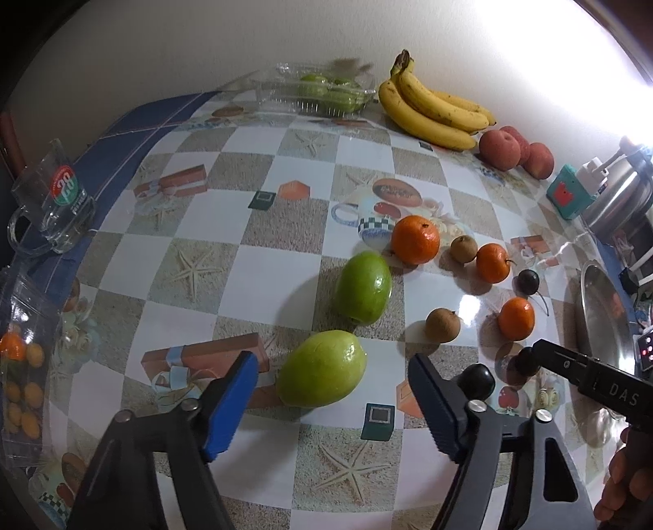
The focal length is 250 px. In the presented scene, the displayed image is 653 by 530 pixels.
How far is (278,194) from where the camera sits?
0.221 meters

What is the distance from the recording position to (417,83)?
0.264 m

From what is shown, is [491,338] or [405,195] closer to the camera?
[491,338]

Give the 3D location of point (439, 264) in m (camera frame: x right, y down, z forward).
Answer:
(0.096, -0.020, 0.207)

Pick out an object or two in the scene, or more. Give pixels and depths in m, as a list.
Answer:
- table (285, 261): 0.190 m

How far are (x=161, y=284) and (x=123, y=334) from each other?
5.2cm

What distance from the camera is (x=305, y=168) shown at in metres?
0.242

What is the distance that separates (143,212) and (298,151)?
7.25 inches

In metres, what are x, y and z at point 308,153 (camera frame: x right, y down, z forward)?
(-0.025, -0.151, 0.253)

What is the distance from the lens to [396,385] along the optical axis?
0.512 ft

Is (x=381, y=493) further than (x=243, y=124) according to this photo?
No

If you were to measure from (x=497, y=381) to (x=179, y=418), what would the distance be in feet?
0.700

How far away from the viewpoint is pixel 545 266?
0.232m

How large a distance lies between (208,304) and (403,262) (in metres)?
0.156

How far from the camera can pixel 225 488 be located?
0.361ft

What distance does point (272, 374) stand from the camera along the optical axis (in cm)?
15.1

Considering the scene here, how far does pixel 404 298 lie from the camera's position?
18.7 cm

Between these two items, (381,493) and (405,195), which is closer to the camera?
(381,493)
